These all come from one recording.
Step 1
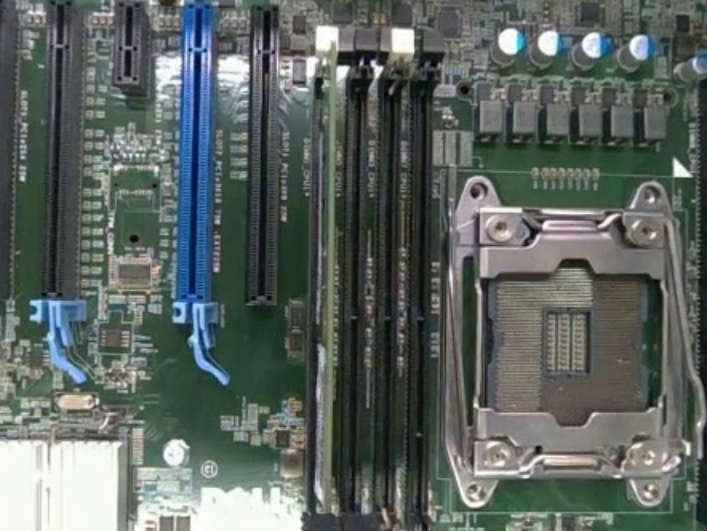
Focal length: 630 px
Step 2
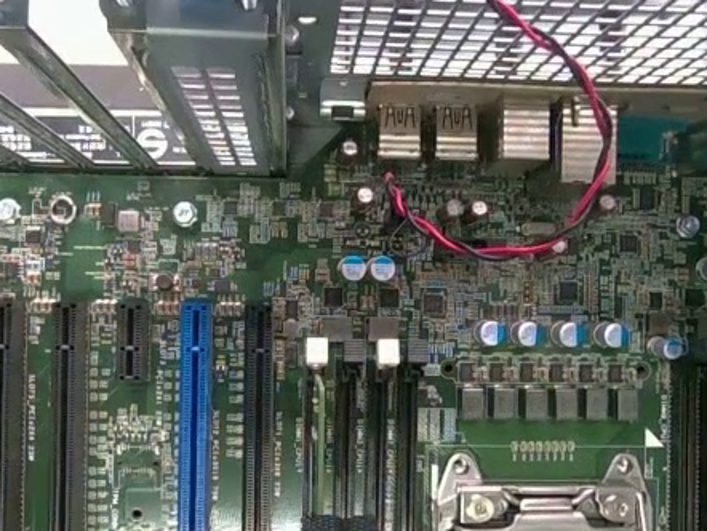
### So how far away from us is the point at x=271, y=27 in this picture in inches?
~4.2 inches

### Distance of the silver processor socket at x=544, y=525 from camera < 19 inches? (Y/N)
Y

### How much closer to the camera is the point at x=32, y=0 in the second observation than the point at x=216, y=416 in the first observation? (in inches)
3.5 inches

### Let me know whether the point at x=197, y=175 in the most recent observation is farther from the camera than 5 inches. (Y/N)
Y

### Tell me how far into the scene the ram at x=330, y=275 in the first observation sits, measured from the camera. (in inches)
~7.6 inches

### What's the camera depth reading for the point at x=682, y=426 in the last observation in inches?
~8.6 inches

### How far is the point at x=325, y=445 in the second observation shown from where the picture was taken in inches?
~8.2 inches

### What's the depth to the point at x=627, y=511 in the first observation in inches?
~8.0 inches

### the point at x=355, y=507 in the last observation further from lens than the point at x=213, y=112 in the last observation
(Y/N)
Y

